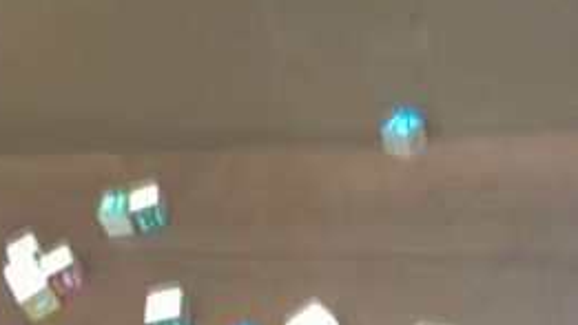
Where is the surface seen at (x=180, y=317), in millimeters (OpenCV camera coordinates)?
(-89, 125, 583)

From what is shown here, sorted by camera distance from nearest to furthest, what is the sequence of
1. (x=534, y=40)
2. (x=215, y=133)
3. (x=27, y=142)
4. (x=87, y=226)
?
1. (x=534, y=40)
2. (x=87, y=226)
3. (x=215, y=133)
4. (x=27, y=142)

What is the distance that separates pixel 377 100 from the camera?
714 millimetres

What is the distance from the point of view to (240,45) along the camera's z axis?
0.726m

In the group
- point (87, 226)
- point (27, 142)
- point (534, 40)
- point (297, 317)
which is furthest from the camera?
point (27, 142)

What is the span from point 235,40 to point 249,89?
0.060 meters

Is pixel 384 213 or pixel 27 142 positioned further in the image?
pixel 27 142

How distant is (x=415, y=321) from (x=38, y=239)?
1.397 feet

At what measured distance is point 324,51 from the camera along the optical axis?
697 millimetres

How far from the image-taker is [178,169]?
79.5cm

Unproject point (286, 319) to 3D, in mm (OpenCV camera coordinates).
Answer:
(-3, 125, 584)

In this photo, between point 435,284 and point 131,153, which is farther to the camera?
point 131,153

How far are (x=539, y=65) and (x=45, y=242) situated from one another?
1.715ft

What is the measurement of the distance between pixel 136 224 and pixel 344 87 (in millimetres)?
250

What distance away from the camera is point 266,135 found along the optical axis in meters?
0.798

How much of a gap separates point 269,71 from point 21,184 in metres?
0.356

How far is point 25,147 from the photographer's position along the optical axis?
3.234 feet

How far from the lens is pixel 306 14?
67.5cm

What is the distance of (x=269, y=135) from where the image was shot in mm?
798

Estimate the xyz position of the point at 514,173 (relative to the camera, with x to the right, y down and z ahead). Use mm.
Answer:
(196, 9, 642)

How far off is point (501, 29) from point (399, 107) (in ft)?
0.422

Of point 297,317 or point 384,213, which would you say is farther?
point 384,213

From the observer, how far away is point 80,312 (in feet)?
2.152
